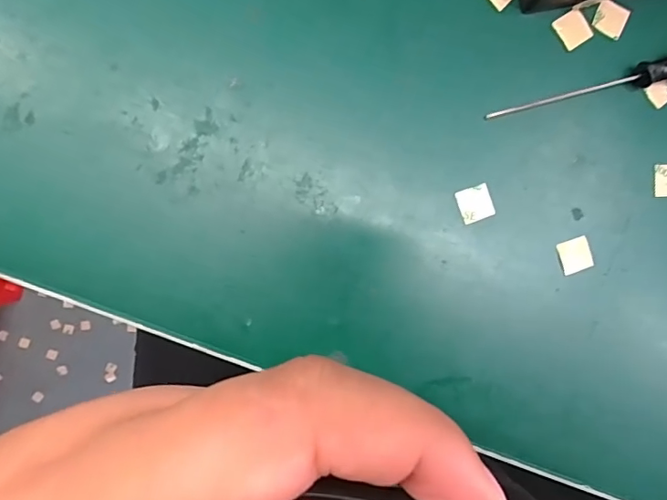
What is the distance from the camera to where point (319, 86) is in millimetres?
229

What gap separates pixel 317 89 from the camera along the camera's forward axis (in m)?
0.23

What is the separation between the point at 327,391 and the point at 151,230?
0.16 meters

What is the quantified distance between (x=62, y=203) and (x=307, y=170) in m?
0.10

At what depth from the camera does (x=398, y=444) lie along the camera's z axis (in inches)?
3.43

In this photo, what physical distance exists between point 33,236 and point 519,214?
0.21 m

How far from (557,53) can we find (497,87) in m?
0.03

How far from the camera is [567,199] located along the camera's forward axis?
238 mm

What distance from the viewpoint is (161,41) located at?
228 mm

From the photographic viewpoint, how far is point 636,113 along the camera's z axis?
9.36 inches

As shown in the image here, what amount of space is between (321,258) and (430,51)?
0.10 metres

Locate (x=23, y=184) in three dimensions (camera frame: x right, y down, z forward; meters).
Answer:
(-0.130, -0.027, 0.228)

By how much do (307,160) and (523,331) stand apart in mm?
128

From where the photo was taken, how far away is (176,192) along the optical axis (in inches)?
9.06

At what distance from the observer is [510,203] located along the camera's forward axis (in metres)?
0.23

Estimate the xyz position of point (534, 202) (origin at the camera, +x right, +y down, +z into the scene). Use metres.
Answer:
(0.094, -0.023, 0.237)

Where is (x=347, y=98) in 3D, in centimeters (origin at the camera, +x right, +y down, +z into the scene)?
(0.6, -6.7, 22.9)

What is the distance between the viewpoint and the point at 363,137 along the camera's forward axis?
0.23 meters
